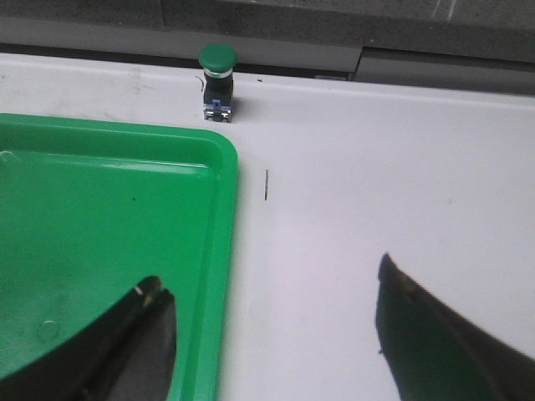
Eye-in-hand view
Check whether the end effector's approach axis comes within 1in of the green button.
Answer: no
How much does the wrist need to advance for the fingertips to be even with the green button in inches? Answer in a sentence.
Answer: Along the tool axis, the green button sits beyond the tool tip by 12.8in.
